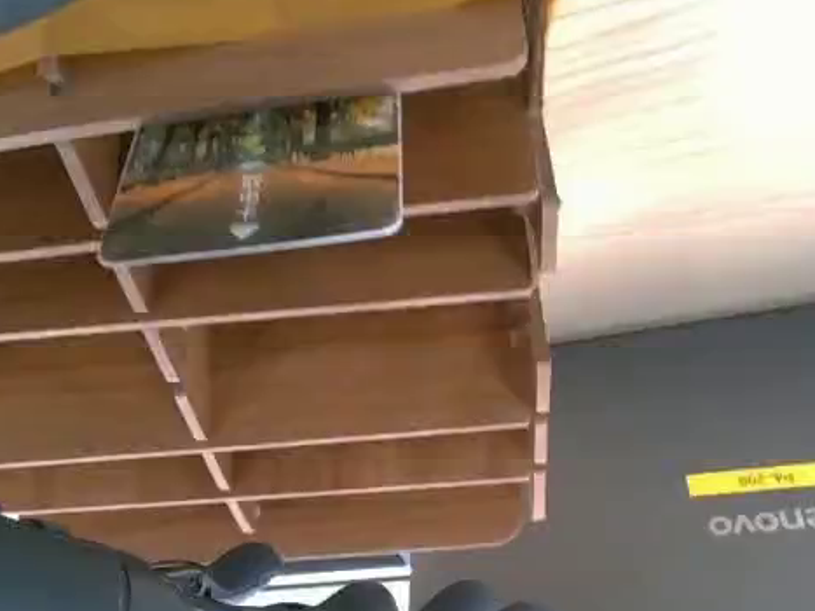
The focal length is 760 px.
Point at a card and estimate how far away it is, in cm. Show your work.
Pixel: (252, 177)
Endpoints: (114, 195), (401, 161)
Apparent span = √((401 − 114)² + (195 − 161)²) = 289 px
Actual span ≈ 5.4 cm
Distance = focal length × actual span / apparent span = 760 × 5.4 / 289 = 14.2 cm
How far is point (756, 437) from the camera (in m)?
0.376
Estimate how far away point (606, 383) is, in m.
0.424
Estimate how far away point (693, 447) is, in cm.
38.4
